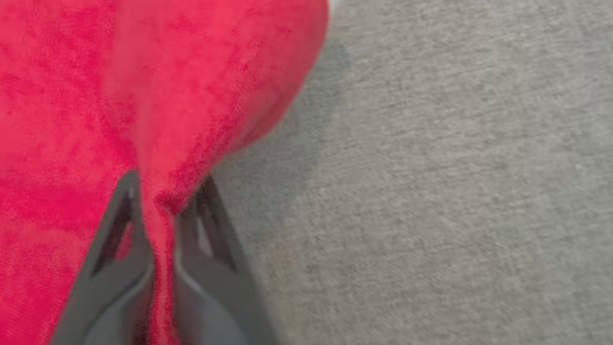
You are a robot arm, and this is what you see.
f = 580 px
How far is point (437, 295) from where the picture was taken?
A. 136 mm
B. 201 mm
C. 297 mm
D. 92 mm
Answer: A.
More than 70 mm between the camera and point (462, 247)?
A. Yes
B. No
Answer: A.
Tell me how far into the scene point (612, 291) sits, measured from the camera.
A. 243 mm
B. 134 mm
Answer: B.
